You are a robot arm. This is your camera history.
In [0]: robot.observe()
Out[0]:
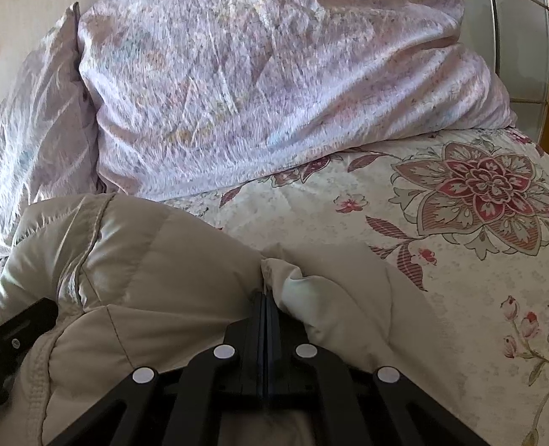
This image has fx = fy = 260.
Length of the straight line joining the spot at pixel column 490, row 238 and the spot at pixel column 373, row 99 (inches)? 6.4 inches
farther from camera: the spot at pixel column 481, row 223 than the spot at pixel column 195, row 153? no
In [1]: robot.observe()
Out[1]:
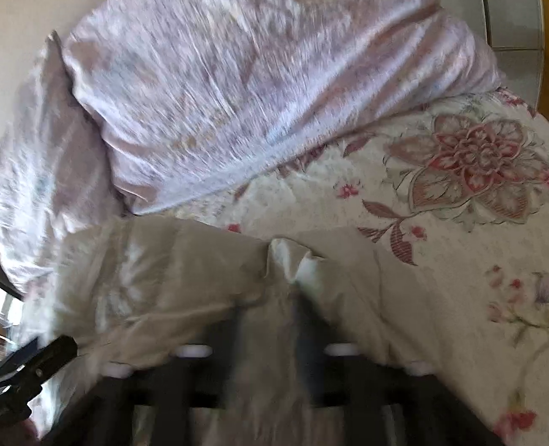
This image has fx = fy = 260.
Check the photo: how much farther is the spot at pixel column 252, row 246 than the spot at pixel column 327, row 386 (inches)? 4.0 inches
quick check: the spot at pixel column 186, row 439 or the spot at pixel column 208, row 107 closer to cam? the spot at pixel column 186, row 439
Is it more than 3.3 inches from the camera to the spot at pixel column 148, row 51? yes
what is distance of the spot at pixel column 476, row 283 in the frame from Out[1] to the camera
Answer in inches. 5.5 inches
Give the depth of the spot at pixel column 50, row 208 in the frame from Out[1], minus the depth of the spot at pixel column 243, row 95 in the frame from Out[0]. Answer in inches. 2.8 inches
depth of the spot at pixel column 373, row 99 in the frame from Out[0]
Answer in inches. 8.5 inches
